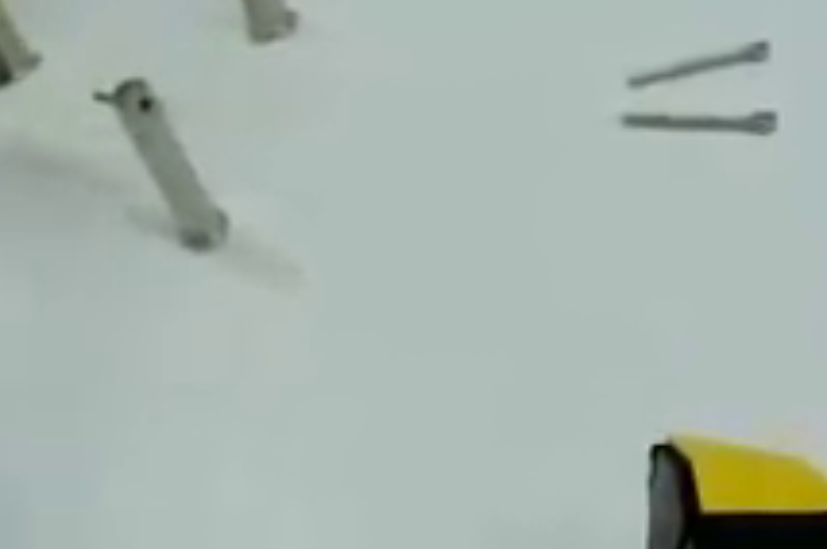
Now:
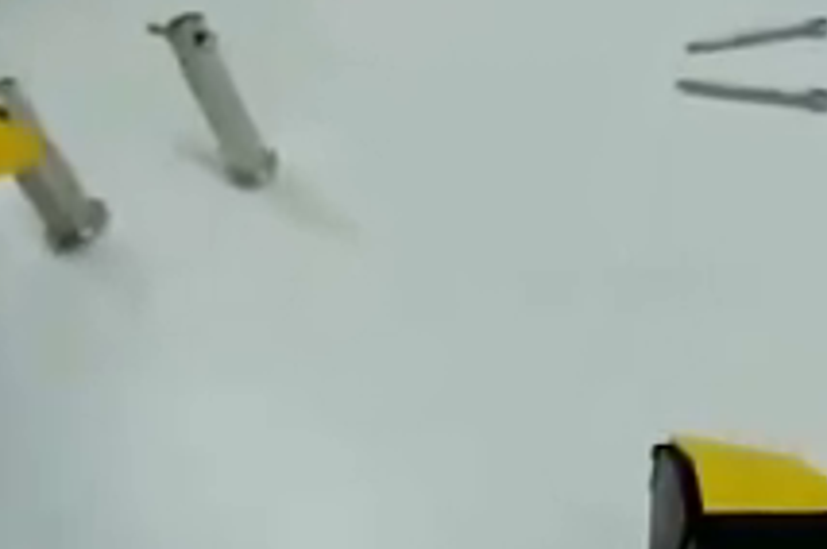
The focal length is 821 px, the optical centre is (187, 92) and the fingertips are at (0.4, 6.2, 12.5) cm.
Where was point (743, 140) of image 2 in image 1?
[687, 169]
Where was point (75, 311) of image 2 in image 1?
[42, 368]
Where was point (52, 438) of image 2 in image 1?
[27, 496]
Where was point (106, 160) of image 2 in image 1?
[60, 226]
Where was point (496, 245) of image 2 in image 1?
[451, 288]
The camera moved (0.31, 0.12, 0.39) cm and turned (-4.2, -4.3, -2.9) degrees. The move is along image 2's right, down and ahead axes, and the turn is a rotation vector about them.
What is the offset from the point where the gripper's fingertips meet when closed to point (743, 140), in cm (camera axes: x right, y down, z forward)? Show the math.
Match in image 1: (687, 169)
Lens distortion: too large to triangulate
Depth by eye ≈ 19.5 cm
Right of the camera ≈ 15.8 cm
Down from the camera ≈ 1.4 cm
Offset = (right, down, depth) - fingertips = (15.8, 1.4, 19.5) - (0.4, 6.2, 12.5) = (15.4, -4.8, 7.0) cm
Between the fingers? no
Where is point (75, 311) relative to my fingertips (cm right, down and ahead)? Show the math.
Match in image 1: (42, 368)
Lens distortion: too large to triangulate
Depth by eye ≈ 26.2 cm
Right of the camera ≈ -3.7 cm
Down from the camera ≈ 7.2 cm
Offset = (right, down, depth) - fingertips = (-3.7, 7.2, 26.2) - (0.4, 6.2, 12.5) = (-4.1, 1.0, 13.7) cm
Between the fingers? no
